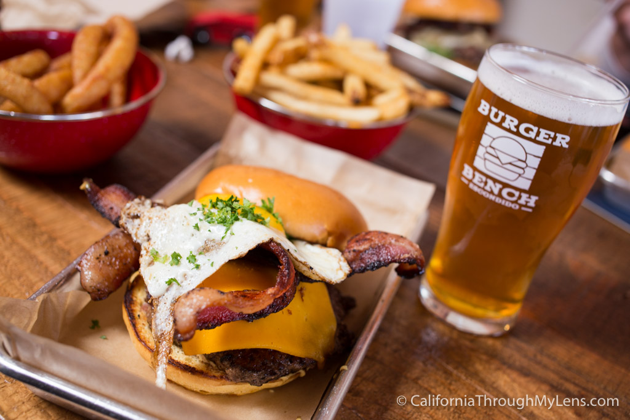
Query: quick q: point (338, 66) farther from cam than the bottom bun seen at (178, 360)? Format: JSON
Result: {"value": true}
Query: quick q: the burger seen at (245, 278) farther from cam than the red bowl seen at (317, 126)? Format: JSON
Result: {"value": false}
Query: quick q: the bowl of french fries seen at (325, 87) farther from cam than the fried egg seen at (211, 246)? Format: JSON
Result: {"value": true}
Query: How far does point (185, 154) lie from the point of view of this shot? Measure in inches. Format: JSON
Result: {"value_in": 18.1}
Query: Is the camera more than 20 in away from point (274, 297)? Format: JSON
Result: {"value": false}
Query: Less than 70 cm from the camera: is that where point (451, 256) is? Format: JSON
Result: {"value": true}
